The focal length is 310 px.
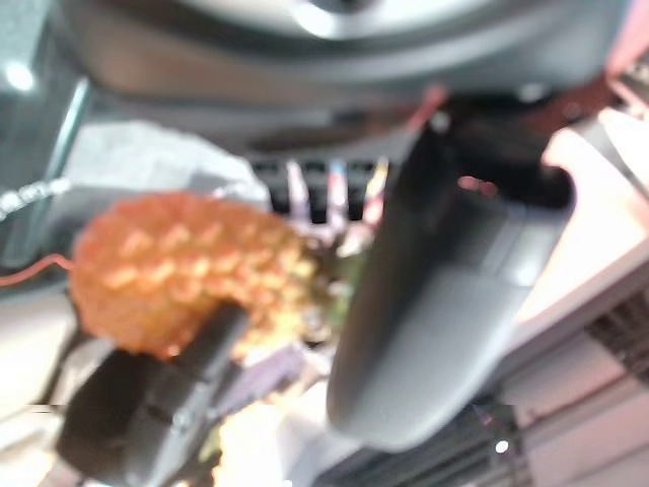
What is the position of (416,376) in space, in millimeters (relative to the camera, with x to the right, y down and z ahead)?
(18, 29, 73)

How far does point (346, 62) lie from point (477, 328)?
54mm

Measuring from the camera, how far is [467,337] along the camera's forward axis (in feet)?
0.212

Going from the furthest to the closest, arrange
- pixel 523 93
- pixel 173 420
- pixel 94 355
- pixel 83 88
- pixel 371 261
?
pixel 94 355 > pixel 83 88 > pixel 173 420 > pixel 371 261 > pixel 523 93

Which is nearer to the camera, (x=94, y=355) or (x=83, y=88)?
(x=83, y=88)

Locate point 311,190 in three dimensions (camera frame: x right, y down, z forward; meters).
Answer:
(-0.012, -0.028, 0.135)

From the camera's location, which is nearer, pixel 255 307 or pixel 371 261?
pixel 371 261

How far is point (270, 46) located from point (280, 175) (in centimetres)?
7.9

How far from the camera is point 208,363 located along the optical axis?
0.160m

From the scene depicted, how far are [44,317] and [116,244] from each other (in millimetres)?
803

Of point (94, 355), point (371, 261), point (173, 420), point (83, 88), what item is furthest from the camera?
point (94, 355)

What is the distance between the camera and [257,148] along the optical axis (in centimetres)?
7.3

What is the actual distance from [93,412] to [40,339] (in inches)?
32.02

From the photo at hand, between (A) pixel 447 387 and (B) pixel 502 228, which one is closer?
(B) pixel 502 228

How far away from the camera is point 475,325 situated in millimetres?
62

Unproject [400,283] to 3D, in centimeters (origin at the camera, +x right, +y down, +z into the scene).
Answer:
(1.3, 0.6, 6.3)

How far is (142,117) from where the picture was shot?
6.2cm

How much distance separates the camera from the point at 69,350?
79.3 centimetres

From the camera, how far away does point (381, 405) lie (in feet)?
0.265

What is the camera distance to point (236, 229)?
17.4 centimetres

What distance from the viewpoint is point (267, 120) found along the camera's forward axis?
6.1 cm

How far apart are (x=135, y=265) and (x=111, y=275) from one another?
1.3cm

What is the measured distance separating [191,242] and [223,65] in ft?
0.451
